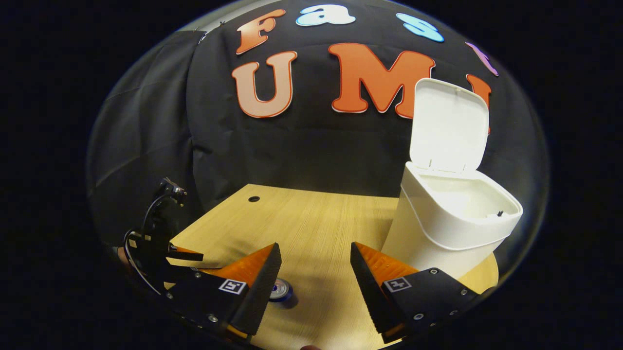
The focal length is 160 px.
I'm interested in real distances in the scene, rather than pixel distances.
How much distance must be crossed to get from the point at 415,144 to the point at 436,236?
18.6cm

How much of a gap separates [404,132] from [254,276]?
0.547 m

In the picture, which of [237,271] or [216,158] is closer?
[237,271]

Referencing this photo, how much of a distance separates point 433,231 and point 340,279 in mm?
264

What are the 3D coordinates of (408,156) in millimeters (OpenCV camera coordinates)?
(337, -92, 473)

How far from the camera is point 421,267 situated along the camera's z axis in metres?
0.133

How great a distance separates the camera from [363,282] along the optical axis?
0.278 ft

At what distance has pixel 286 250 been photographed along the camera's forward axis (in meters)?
0.381

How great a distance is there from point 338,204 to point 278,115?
1.467 ft

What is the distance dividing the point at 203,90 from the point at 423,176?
0.852m

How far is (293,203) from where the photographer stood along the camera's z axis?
0.607m

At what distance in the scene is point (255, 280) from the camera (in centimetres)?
7.6

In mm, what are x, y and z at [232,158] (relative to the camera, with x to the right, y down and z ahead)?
(-386, -117, 673)

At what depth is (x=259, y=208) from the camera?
571 millimetres

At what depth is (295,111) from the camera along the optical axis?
495 mm

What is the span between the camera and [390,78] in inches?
12.92

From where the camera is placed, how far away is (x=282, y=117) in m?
0.522

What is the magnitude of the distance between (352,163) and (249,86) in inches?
20.94

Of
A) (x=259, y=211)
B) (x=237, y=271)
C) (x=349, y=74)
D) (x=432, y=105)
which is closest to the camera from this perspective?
(x=237, y=271)

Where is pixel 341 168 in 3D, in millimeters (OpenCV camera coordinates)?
(111, -46, 587)

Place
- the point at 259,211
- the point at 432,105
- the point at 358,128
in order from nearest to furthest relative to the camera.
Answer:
the point at 432,105 < the point at 358,128 < the point at 259,211

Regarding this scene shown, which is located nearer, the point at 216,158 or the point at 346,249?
the point at 346,249

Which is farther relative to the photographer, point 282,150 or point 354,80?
point 282,150
